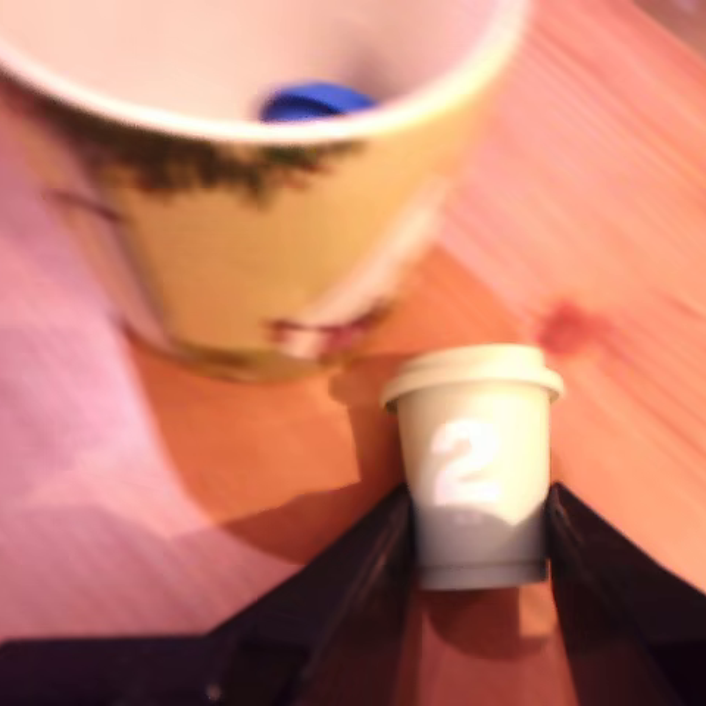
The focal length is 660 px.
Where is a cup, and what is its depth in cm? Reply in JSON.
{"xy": [469, 405], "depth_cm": 11.5}
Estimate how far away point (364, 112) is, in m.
0.130
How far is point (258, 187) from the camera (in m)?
0.082
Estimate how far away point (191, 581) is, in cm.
12.5
